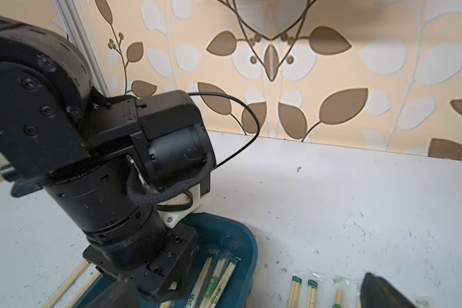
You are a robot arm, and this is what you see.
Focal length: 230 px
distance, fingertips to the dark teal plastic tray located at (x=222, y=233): 23.4 cm
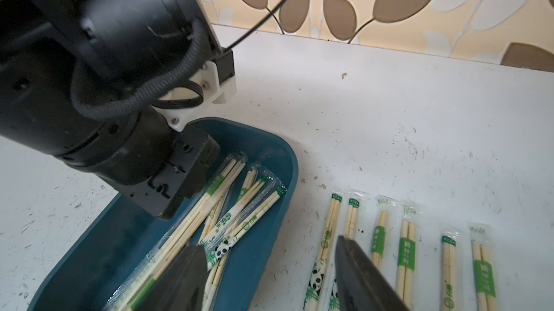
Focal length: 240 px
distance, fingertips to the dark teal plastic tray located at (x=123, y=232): 23.4 cm
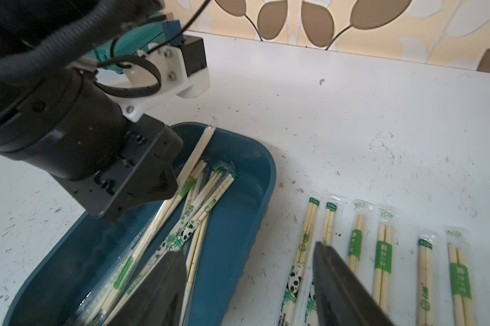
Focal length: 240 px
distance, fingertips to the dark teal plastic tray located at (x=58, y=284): 23.7 cm
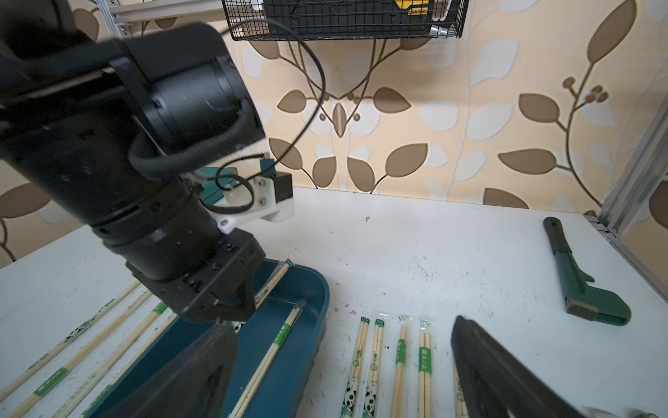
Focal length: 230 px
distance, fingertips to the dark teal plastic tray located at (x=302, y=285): 24.8 cm
